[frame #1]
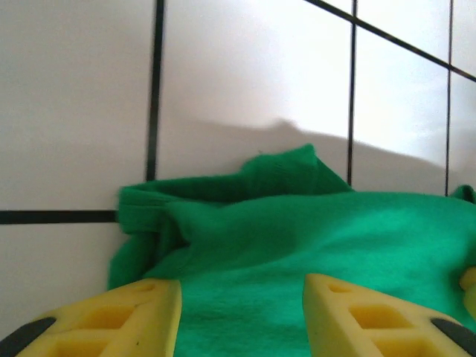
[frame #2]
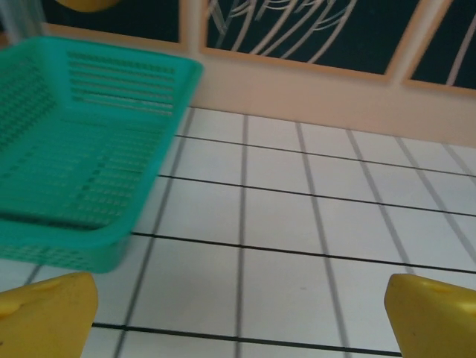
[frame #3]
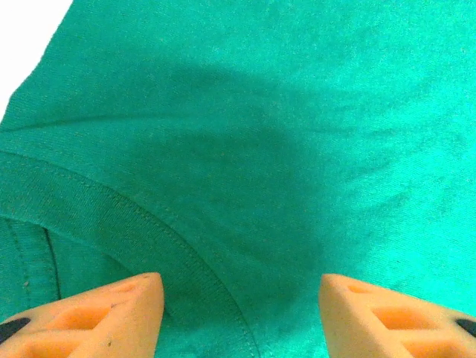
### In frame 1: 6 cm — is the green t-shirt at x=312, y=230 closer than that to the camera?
no

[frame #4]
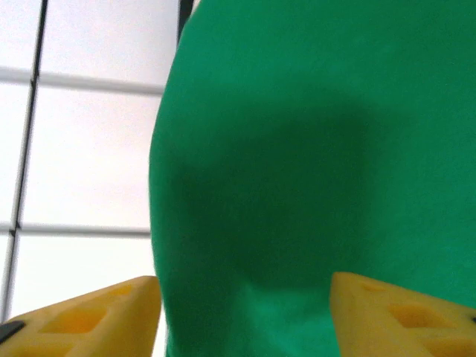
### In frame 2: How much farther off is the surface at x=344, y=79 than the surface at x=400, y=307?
My estimate is 41.7 cm.

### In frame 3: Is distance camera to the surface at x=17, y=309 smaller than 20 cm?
yes

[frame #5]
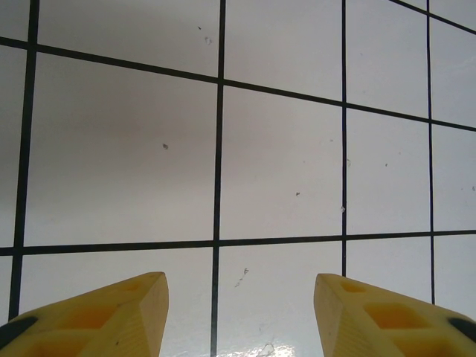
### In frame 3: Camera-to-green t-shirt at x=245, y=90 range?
Somewhere near 11.5 cm.

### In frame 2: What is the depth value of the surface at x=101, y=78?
46.3 cm.

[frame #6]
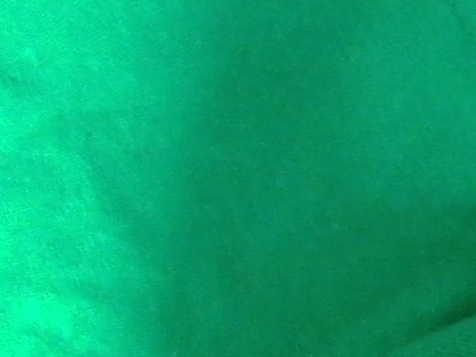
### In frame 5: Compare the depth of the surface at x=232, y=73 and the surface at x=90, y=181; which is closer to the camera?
Going with the surface at x=90, y=181.

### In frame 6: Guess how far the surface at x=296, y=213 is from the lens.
9.9 cm, roughly.

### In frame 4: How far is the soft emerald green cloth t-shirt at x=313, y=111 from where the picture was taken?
That's 12.4 cm.

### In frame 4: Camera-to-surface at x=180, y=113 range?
12.1 cm, roughly.

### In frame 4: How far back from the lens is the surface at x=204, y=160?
The camera is 11.7 cm from the surface at x=204, y=160.

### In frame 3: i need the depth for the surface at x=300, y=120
Approximately 11.8 cm.

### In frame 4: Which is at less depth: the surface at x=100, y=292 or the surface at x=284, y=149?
That's the surface at x=100, y=292.

